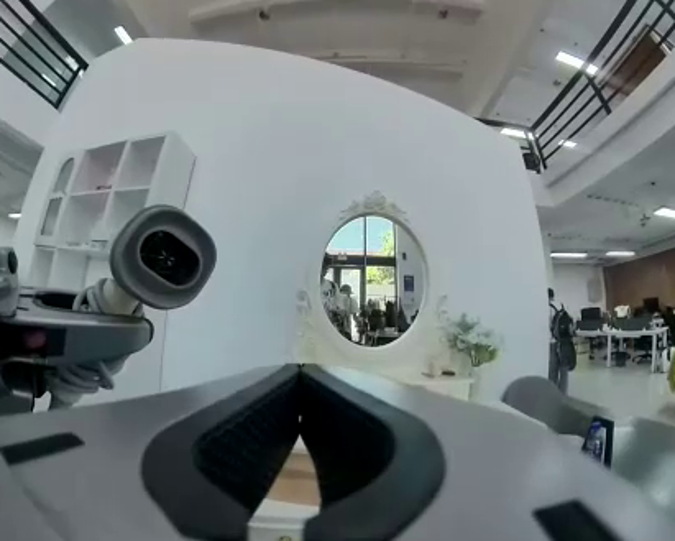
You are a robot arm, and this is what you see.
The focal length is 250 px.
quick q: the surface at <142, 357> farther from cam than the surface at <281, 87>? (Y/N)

N.

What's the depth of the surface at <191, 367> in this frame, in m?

Approximately 1.030 m.

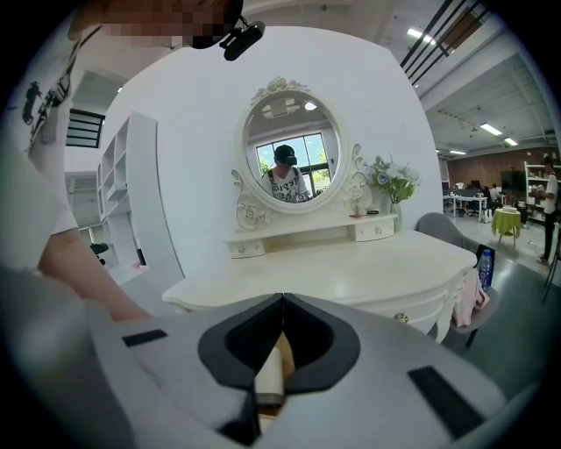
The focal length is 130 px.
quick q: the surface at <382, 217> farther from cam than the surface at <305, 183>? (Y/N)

N.

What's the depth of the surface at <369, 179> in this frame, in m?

Approximately 0.517 m.

